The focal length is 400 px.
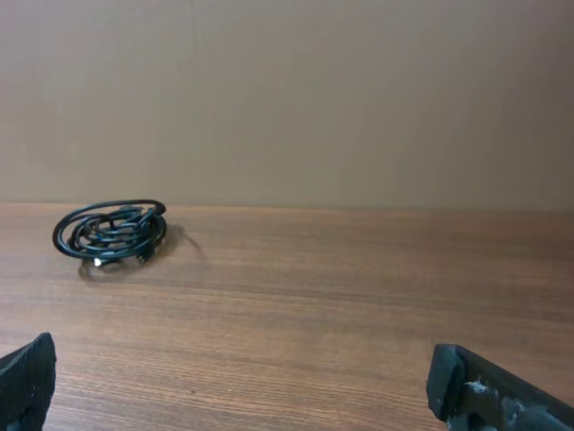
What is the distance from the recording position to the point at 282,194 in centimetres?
63.8

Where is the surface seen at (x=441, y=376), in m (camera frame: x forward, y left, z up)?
(0.098, -0.036, -0.038)

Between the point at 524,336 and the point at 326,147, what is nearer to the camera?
the point at 524,336

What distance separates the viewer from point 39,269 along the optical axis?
0.478m

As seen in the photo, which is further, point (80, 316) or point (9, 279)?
point (9, 279)

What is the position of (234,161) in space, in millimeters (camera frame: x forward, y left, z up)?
(622, 84, 86)

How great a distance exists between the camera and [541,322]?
38.7 centimetres

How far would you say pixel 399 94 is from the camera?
56.0 cm

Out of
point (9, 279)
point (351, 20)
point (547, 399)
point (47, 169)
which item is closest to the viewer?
point (547, 399)

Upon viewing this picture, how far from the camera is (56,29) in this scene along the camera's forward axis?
561mm

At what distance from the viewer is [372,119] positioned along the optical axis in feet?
1.894

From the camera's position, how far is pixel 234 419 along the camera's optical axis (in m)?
0.290

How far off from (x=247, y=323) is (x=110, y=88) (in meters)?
0.436

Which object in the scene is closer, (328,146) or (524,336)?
(524,336)

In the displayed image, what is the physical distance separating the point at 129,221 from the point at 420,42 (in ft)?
1.485

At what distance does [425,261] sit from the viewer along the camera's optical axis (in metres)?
0.486

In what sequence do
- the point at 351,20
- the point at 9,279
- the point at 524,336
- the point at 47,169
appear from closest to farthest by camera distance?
the point at 524,336 < the point at 9,279 < the point at 351,20 < the point at 47,169

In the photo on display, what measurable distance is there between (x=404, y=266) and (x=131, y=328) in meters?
0.311

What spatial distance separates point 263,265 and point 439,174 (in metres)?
0.301

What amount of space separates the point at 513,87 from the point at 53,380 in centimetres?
61.0

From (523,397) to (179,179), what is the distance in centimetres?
62.0

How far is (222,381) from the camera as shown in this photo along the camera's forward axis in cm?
32.1

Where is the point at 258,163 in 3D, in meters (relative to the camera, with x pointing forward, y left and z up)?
(0.620, 0.045, 0.081)
